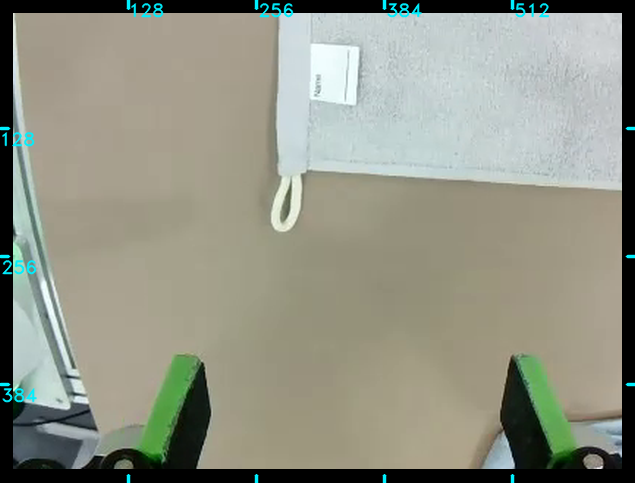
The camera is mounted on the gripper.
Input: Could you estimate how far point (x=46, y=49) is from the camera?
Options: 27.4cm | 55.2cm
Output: 27.4cm
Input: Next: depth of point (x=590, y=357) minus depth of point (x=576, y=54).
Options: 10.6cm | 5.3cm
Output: 10.6cm
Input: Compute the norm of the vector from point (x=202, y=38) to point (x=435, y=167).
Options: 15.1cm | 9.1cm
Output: 15.1cm
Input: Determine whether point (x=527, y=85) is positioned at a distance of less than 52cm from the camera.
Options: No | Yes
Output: Yes
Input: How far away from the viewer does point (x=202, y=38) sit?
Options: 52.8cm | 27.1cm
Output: 27.1cm
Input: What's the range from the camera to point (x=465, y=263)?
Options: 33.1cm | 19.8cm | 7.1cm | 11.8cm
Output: 33.1cm
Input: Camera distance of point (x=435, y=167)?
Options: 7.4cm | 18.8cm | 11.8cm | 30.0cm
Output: 30.0cm
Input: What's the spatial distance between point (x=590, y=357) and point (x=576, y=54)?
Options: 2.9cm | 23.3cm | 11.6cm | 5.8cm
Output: 23.3cm
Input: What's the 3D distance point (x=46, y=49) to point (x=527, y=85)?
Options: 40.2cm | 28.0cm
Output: 28.0cm
